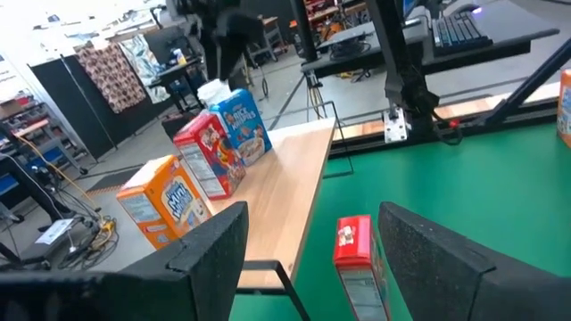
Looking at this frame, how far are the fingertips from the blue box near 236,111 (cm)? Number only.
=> 43.8
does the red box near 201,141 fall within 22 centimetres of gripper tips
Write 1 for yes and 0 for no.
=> 0
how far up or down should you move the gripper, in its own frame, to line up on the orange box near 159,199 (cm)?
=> 9.0 down
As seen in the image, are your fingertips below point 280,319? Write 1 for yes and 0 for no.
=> 0
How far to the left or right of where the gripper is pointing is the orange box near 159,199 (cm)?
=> 15.3 to the left
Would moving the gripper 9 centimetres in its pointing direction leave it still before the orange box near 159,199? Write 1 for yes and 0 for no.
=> 1
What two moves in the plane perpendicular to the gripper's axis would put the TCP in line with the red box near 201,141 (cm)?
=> 14.0 to the left, then 6.0 down
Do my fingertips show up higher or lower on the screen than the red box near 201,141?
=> lower
